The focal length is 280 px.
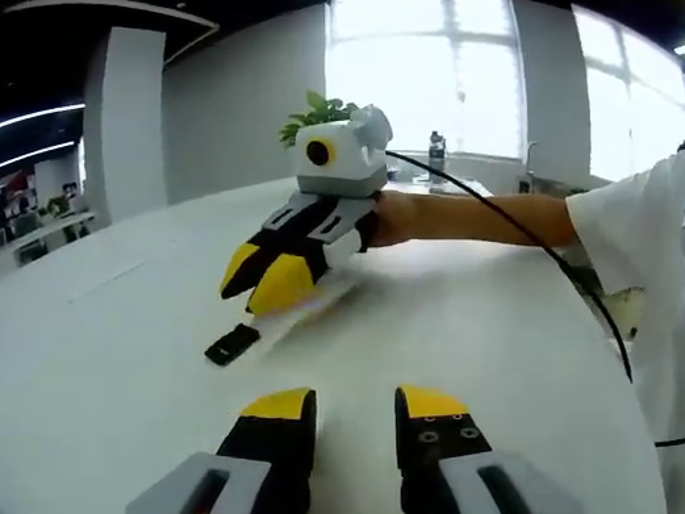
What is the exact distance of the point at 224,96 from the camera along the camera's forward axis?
96.72 inches

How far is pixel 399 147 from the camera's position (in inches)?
88.38

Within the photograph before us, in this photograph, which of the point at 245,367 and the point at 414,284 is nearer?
the point at 245,367

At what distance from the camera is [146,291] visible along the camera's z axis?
267 mm

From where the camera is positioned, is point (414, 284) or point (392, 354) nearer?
point (392, 354)

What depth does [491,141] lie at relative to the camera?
194.0cm

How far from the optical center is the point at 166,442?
102mm

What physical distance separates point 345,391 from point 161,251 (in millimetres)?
410

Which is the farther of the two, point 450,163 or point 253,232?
point 450,163

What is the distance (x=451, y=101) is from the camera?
1.940 m

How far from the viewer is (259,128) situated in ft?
8.074

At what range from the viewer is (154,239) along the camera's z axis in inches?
18.67

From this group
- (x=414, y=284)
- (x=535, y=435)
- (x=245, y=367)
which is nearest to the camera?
(x=535, y=435)

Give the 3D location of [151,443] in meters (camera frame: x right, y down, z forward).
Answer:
(-0.105, 0.101, 0.099)

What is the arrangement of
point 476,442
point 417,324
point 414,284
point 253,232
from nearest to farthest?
point 476,442 → point 417,324 → point 414,284 → point 253,232

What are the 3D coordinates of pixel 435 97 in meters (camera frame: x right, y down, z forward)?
(0.778, -1.342, 1.975)

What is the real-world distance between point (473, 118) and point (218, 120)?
254.4 cm

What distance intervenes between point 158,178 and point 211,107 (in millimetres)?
1004

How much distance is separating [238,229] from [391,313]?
38.0cm

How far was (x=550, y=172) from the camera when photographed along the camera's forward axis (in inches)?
68.84

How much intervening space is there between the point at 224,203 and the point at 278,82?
82.47 inches

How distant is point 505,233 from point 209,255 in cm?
39.9

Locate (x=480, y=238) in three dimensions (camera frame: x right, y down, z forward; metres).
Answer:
(0.165, -0.023, 0.305)
